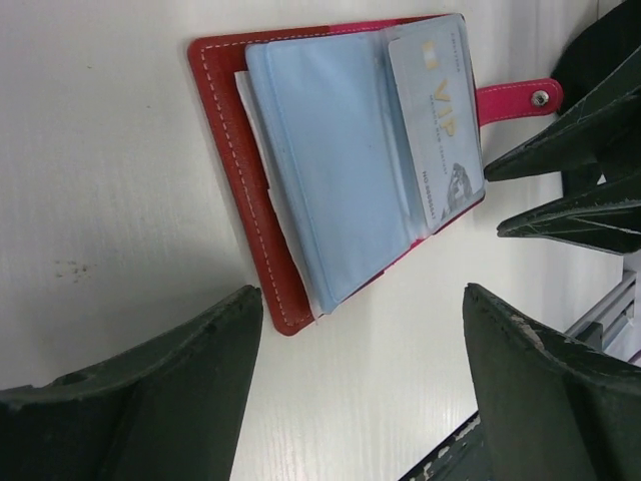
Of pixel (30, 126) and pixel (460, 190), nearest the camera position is pixel (30, 126).
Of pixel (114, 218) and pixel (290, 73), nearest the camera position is pixel (114, 218).
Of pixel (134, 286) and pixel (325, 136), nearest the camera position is pixel (134, 286).
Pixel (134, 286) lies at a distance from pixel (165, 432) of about 58 millimetres.
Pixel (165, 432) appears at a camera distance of 81 millimetres.
